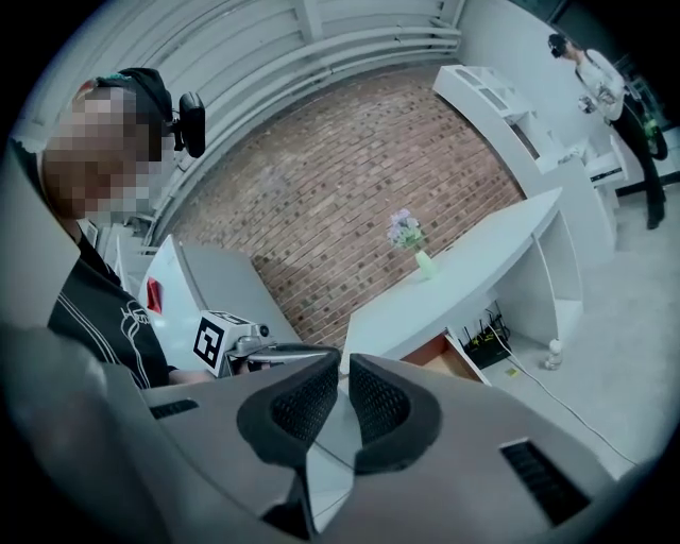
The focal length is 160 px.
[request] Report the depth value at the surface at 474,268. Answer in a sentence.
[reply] The range from the camera to the surface at 474,268 is 484 mm.
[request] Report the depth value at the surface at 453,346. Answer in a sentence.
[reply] The range from the camera to the surface at 453,346 is 450 mm.
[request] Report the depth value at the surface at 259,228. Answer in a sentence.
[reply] The range from the camera to the surface at 259,228 is 1136 mm.
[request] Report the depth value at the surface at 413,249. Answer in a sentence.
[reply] The range from the camera to the surface at 413,249 is 1041 mm.
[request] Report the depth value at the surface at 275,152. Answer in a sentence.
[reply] The range from the camera to the surface at 275,152 is 1110 mm.
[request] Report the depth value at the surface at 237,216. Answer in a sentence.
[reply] The range from the camera to the surface at 237,216 is 1153 mm.
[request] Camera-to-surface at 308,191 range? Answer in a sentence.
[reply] The camera sees the surface at 308,191 at a depth of 1093 mm.
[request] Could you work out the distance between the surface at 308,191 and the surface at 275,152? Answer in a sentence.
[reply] Taking depth into account, the surface at 308,191 and the surface at 275,152 are 518 mm apart.
